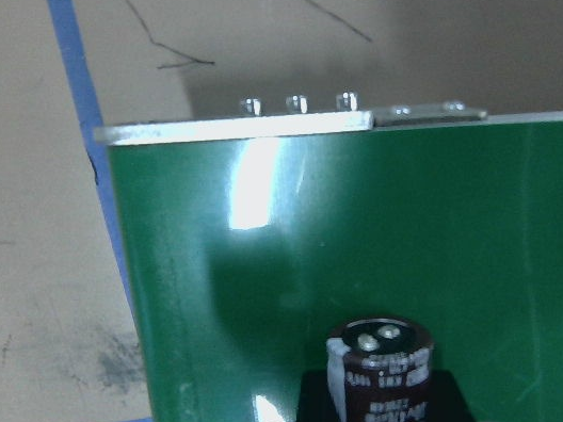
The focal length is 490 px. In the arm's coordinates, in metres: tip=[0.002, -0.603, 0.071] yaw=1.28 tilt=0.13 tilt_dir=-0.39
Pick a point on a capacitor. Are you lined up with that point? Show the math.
Capacitor: pixel (385, 390)
Going straight down, the gripper lands at: (375, 401)
Offset right in the picture: about 0.001 m
Offset up in the picture: about 0.019 m
Picture right, in the arm's axes = (cos(yaw), sin(yaw)) = (cos(1.28), sin(1.28)) = (0.287, 0.958)
Picture up, in the arm's axes = (-sin(yaw), cos(yaw)) = (-0.958, 0.287)
Move = offset right * picture right + offset up * picture up = 0.001 * (0.287, 0.958) + 0.019 * (-0.958, 0.287) = (-0.018, 0.006) m
Target = tip + move = (0.002, -0.603) + (-0.018, 0.006) = (-0.016, -0.597) m
Distance to move = sqrt((-0.018)^2 + 0.006^2) = 0.019 m
Lined up (within 0.02 m)? 0.019 < 0.02, so yes
